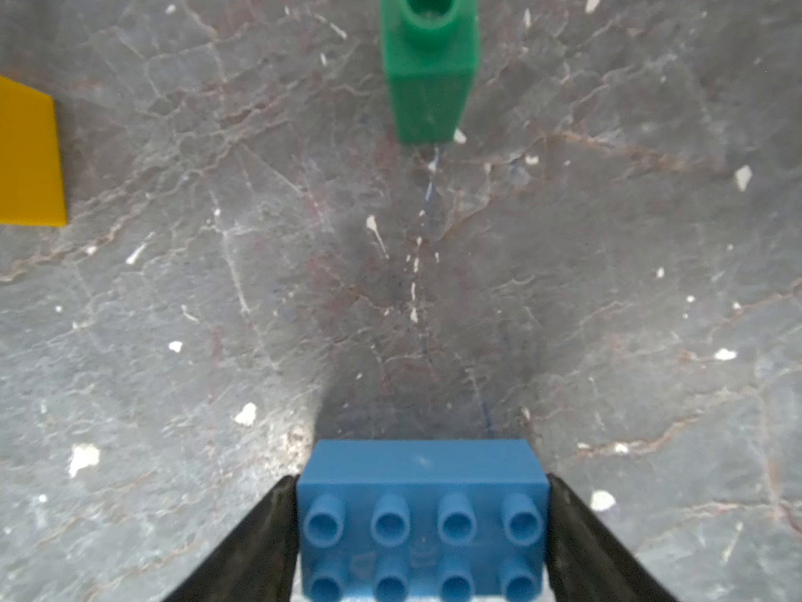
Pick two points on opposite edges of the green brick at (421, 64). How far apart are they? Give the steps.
Real size ~ 1.5 cm
Opposite edges: (382, 66), (478, 63)
Apparent size = sqrt((478 - 382)**2 + (66 - 63)**2) = 96 px
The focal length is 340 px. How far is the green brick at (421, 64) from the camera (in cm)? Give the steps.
Depth = focal length * real size / apparent size = 340 * 1.5 / 96 = 5.3 cm
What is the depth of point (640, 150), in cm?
9.4
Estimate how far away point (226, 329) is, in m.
0.099
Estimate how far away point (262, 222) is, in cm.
9.5
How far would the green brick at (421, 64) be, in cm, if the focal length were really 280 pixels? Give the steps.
Depth = focal length * real size / apparent size = 280 * 1.5 / 96 = 4.4 cm
